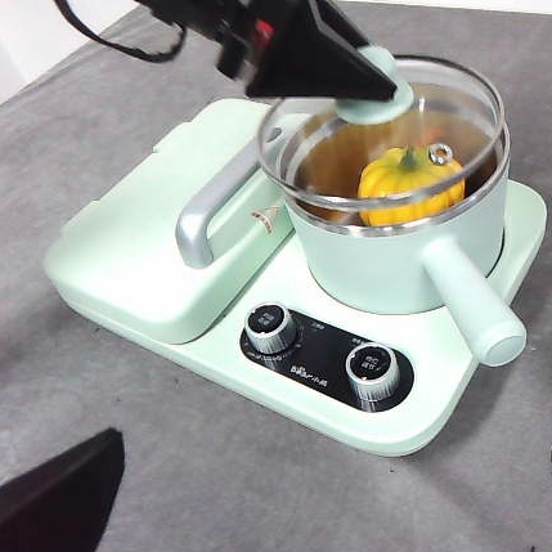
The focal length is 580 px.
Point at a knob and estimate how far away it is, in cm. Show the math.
Position in the image: (371, 363)
Edge pixels: (364, 343), (382, 399)
Span in pixels = sqrt((382 - 364)^2 + (399 - 343)^2) = 59 px
Real span ≈ 3.8 cm
Depth = focal length * real span / span in pixels = 580 * 3.8 / 59 = 37.4 cm
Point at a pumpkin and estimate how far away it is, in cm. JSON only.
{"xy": [408, 167], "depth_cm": 39.9}
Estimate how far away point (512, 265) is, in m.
0.42
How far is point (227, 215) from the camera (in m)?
0.43
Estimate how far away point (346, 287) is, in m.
0.41
